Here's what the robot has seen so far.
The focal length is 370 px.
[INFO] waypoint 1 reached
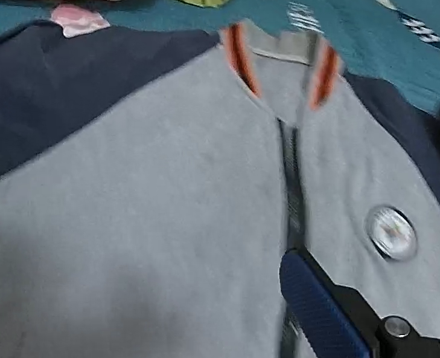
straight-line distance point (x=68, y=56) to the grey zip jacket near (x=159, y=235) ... 19.1 centimetres
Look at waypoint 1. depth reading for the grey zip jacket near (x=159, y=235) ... 24.6 centimetres
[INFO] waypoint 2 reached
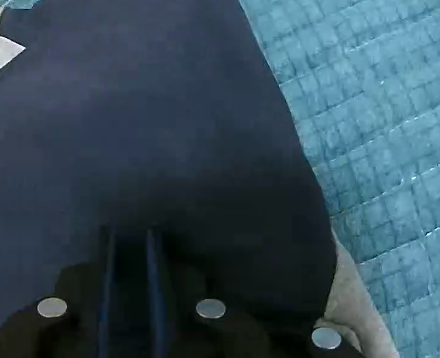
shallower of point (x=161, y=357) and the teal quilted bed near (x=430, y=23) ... Point (x=161, y=357)
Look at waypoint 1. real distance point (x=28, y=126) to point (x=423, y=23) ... 64.6 centimetres
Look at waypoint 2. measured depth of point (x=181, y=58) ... 15.4 centimetres
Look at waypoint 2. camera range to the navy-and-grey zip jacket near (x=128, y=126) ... 15.0 centimetres
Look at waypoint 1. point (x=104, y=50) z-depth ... 32.6 centimetres
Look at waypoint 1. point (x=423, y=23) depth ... 55.7 centimetres
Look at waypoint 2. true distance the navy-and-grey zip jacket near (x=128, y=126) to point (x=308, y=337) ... 11.0 centimetres
